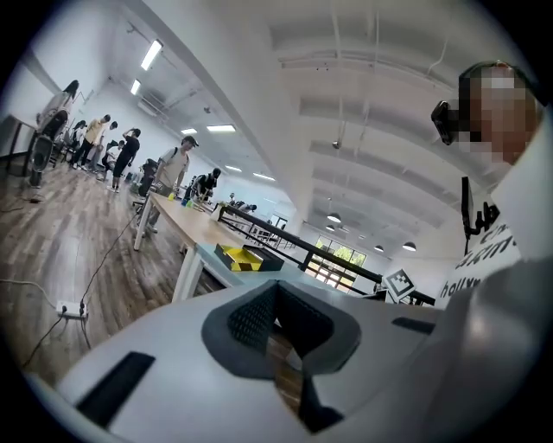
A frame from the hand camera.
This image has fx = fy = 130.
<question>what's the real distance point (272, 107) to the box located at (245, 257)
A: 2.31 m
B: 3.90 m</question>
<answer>A</answer>
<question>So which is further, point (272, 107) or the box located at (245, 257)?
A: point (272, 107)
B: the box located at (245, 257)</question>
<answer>A</answer>
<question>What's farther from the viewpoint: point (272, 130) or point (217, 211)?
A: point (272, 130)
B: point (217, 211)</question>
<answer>A</answer>
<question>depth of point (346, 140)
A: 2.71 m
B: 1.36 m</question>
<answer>A</answer>
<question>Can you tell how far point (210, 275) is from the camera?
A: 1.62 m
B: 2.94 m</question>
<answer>A</answer>
